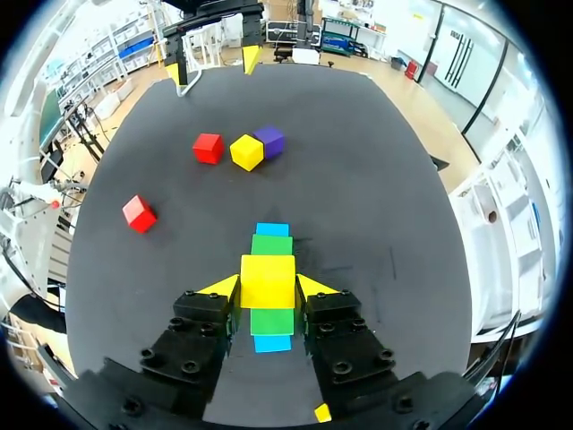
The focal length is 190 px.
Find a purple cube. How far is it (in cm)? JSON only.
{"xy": [271, 138], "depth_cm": 23.1}
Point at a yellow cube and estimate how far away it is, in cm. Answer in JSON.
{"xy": [267, 275], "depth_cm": 11.2}
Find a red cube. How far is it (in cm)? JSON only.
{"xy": [208, 148], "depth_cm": 22.4}
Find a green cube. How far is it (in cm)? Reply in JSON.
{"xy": [267, 322], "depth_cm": 11.3}
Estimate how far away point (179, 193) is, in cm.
22.5
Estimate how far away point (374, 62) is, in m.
2.72
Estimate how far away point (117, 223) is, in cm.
20.3
